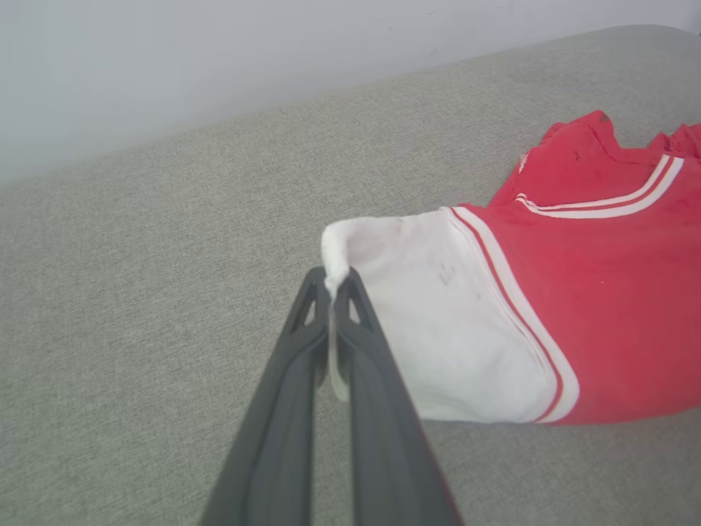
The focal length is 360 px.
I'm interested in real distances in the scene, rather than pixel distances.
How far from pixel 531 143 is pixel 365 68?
1.143ft

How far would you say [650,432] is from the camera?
0.630 feet

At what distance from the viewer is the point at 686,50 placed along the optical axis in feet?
1.429

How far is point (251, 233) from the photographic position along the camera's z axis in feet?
0.830

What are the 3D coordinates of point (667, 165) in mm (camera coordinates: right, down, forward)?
(245, -75, 267)

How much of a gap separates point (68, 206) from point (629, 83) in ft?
1.836

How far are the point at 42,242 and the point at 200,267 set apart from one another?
0.433 ft

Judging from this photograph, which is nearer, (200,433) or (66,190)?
(200,433)

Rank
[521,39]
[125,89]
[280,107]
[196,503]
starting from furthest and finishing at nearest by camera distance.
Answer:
[521,39] → [125,89] → [280,107] → [196,503]

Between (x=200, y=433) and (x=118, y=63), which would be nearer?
(x=200, y=433)

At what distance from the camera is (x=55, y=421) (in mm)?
187

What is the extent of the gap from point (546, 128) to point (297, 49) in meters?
0.352

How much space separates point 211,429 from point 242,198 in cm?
16.4

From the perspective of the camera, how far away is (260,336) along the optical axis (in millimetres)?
211

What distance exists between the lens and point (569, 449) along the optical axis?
18.6 centimetres

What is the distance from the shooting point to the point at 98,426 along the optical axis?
0.186 meters

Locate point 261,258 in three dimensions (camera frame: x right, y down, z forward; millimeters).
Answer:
(-60, -3, 241)

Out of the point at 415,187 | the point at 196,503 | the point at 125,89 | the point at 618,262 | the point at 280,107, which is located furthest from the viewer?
the point at 125,89

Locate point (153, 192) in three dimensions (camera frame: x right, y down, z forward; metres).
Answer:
(-0.161, -0.058, 0.285)

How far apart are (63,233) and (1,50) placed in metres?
0.277

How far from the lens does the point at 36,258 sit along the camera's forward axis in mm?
248

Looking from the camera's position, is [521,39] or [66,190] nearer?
[66,190]

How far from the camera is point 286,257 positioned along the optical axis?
0.242m
